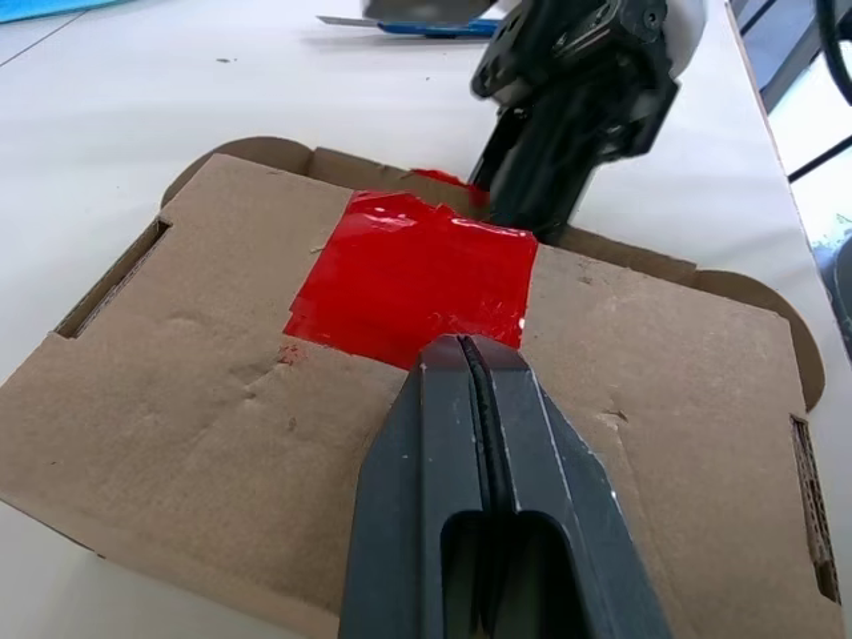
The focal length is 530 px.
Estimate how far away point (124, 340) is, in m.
0.102
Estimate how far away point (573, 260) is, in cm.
13.0
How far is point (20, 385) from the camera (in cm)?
9.4
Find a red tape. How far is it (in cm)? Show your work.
Position in the image: (412, 274)
Edges: (319, 256), (523, 316)
Size in the image = sqrt((523 - 319)^2 + (316 - 256)^2) = 213 px
Real size: about 4.8 cm
Depth = focal length * real size / size in the image = 530 * 4.8 / 213 = 11.9 cm
